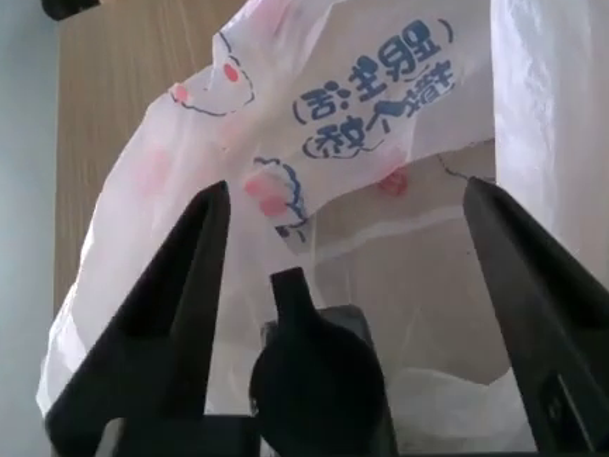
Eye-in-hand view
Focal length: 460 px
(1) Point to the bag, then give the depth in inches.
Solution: x=394, y=94, 10.9 inches
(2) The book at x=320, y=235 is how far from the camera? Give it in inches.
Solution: I can't tell, because I don't see any book.
